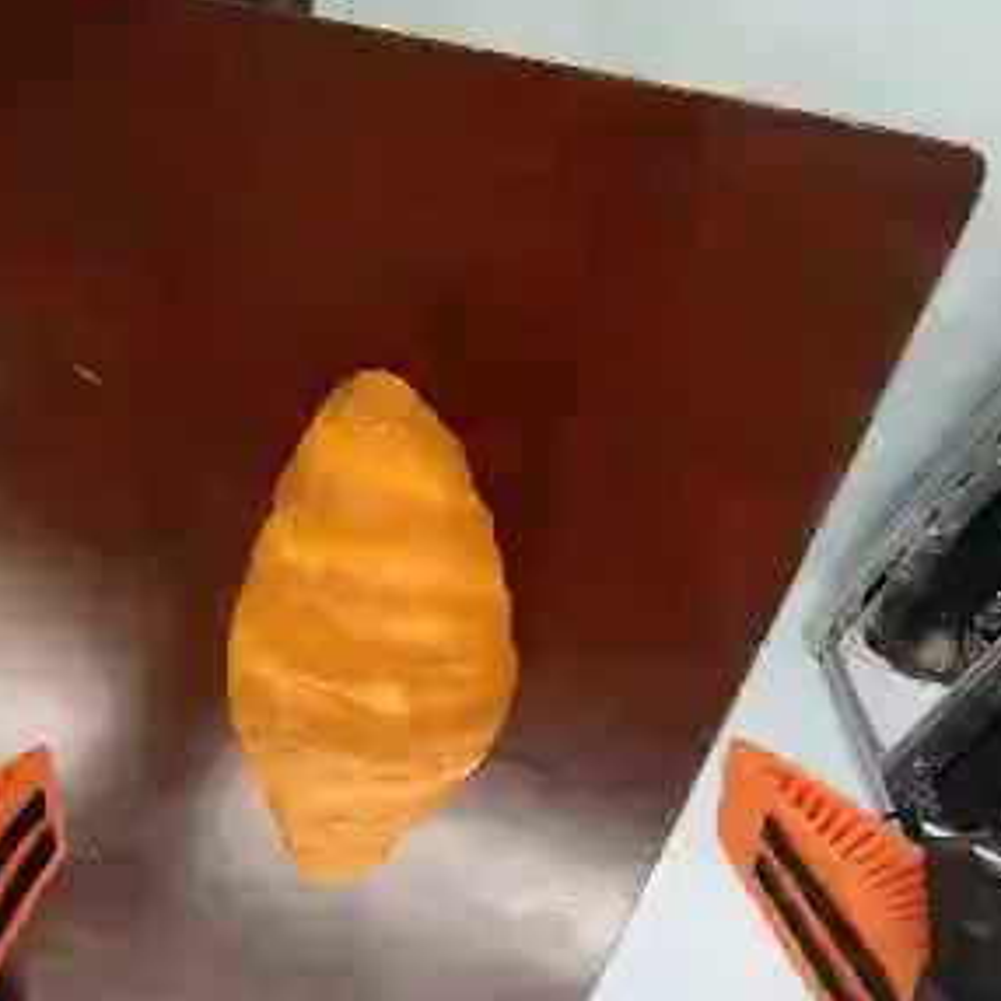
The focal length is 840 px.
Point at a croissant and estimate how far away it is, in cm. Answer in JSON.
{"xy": [372, 652], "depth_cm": 18.1}
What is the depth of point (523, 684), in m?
0.227
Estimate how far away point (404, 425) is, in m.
0.179
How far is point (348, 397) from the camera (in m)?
0.180
